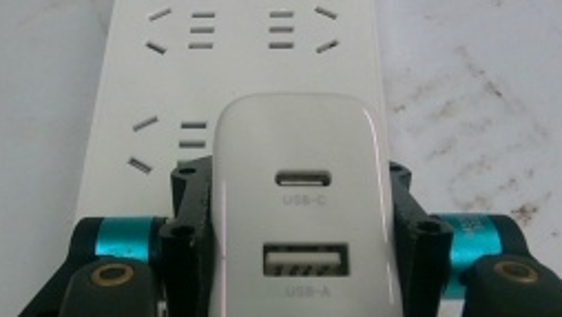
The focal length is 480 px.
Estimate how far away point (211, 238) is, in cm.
9.0
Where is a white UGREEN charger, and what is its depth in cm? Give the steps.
Pixel: (304, 315)
Opposite edges: (217, 246), (392, 246)
Span in the image = 392 − 217 = 175 px
Real span ≈ 3.2 cm
Distance = focal length × real span / span in the image = 480 × 3.2 / 175 = 8.8 cm
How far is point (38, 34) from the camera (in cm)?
19.5
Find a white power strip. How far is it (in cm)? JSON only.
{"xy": [226, 34], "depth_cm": 15.2}
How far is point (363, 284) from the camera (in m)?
0.084
